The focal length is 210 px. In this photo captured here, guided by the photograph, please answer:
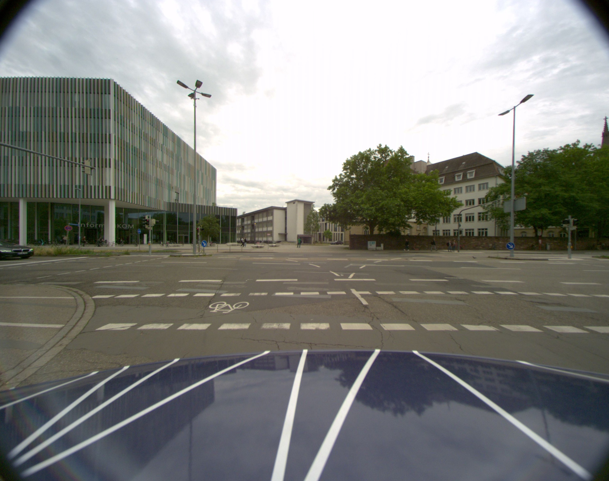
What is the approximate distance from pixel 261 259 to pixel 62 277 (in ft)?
33.8

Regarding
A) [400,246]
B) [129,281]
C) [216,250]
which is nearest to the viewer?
[129,281]

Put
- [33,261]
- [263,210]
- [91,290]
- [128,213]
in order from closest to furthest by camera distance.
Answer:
[91,290]
[33,261]
[128,213]
[263,210]

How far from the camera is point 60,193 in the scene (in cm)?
3546

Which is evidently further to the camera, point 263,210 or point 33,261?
point 263,210

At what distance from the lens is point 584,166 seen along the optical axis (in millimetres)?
33196

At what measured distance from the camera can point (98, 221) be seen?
1720 inches

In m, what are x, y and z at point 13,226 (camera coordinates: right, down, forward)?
(-54.63, -3.13, 39.95)

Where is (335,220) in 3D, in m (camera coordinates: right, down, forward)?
(5.20, -3.88, 37.31)

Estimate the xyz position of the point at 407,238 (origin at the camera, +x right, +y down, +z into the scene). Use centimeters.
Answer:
(1515, -72, 3195)

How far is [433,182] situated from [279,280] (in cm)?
2783

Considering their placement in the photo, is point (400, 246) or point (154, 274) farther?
point (400, 246)

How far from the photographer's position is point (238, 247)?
36.2 meters

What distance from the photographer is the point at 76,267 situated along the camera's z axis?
1231 cm

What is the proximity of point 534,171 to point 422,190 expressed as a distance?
24337 millimetres

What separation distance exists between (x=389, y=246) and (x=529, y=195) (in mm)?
23265

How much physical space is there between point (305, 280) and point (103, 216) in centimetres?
5550

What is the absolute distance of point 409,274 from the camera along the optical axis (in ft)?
31.7

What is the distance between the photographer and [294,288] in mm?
7109

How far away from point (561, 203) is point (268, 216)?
2484 inches

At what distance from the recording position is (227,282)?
26.4 feet

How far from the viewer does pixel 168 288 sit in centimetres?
734

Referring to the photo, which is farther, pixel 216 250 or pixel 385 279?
pixel 216 250
